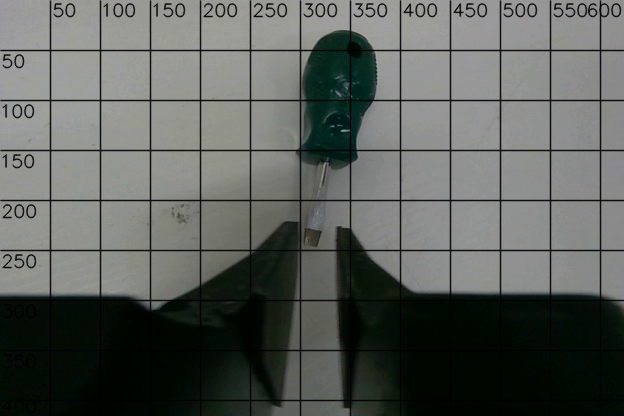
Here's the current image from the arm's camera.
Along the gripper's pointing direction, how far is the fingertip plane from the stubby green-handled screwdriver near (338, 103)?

approx. 52 mm

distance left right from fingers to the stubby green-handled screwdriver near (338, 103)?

9 mm to the right

